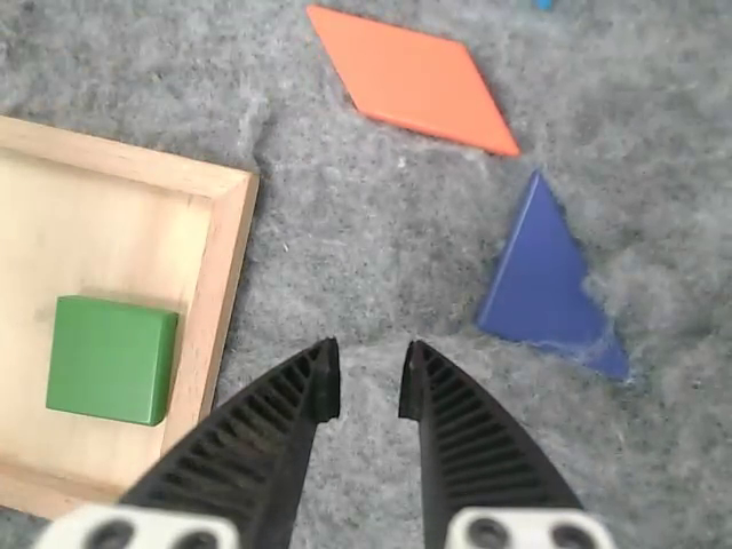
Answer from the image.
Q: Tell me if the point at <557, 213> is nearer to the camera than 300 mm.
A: yes
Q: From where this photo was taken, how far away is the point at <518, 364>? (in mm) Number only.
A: 152
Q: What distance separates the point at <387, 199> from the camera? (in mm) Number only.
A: 159
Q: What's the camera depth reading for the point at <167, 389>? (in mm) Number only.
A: 163
